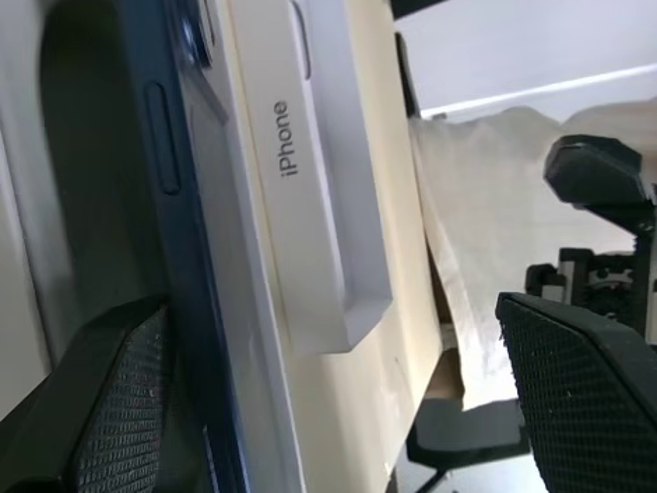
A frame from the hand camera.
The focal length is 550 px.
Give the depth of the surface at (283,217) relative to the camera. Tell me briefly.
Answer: Depth: 0.248 metres.
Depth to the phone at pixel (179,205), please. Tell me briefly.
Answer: Maybe 0.090 metres.
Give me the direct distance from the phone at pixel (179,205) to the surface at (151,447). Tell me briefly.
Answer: Best guess: 0.039 metres.
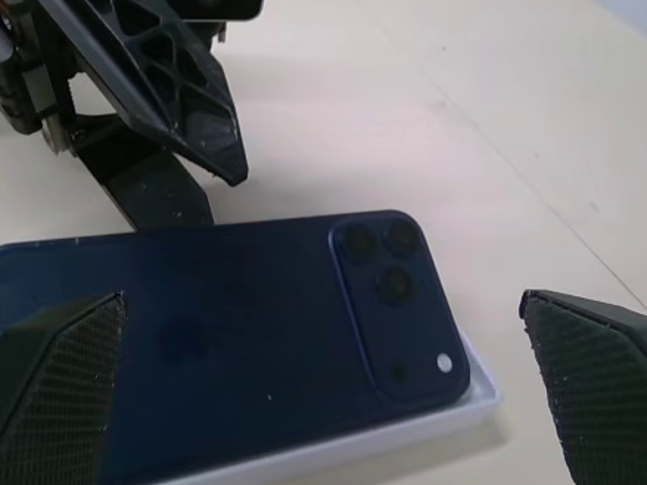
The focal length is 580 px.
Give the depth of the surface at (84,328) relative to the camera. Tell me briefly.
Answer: Depth: 0.076 metres.
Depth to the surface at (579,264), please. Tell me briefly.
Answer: Maybe 0.321 metres.
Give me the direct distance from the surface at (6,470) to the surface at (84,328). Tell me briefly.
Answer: Best guess: 0.023 metres.
